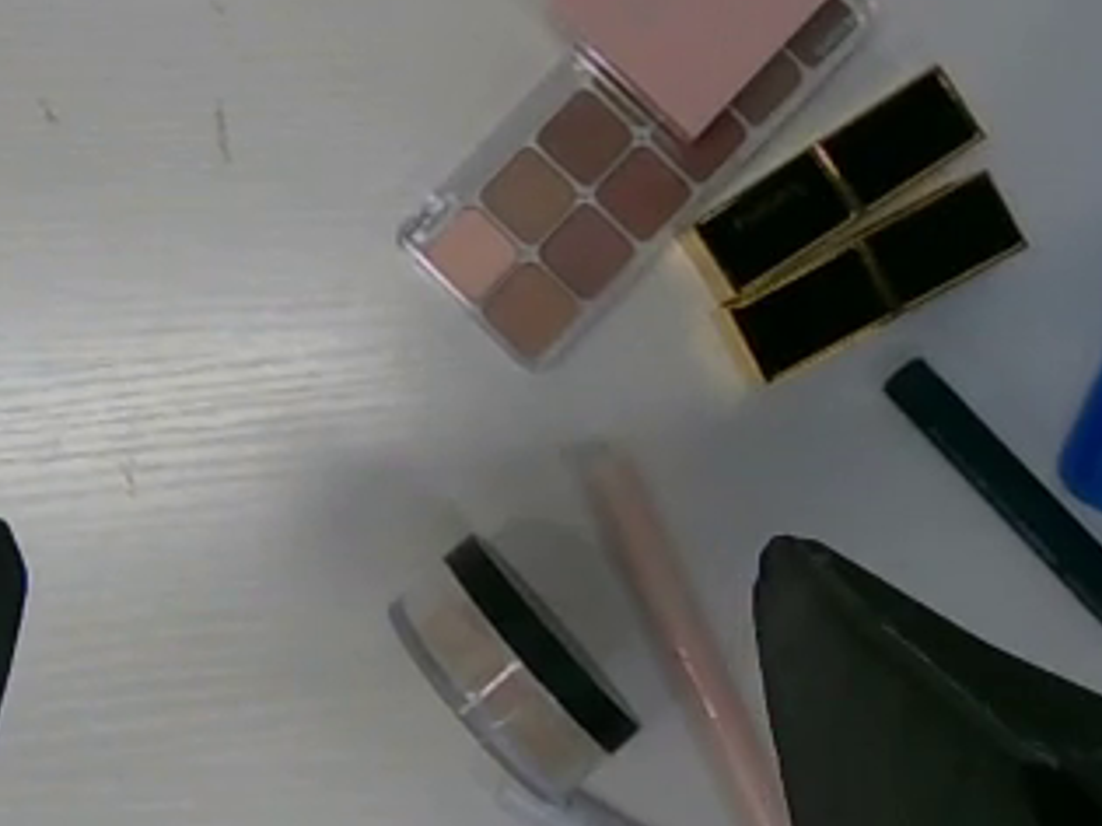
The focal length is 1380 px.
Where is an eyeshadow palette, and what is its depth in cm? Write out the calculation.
Position in the image: (585, 183)
Endpoints: (567, 62), (707, 198)
Span in pixels = √((707 - 567)² + (198 - 62)²) = 195 px
Actual span ≈ 5.1 cm
Depth = focal length · actual span / span in pixels = 1380 · 5.1 / 195 = 36.1 cm
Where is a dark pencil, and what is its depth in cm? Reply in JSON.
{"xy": [928, 400], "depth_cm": 35.5}
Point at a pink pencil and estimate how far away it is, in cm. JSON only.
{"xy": [624, 505], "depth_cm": 35.7}
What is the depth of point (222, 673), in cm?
36.1
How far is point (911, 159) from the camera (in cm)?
33.8
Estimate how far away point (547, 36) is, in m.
0.359
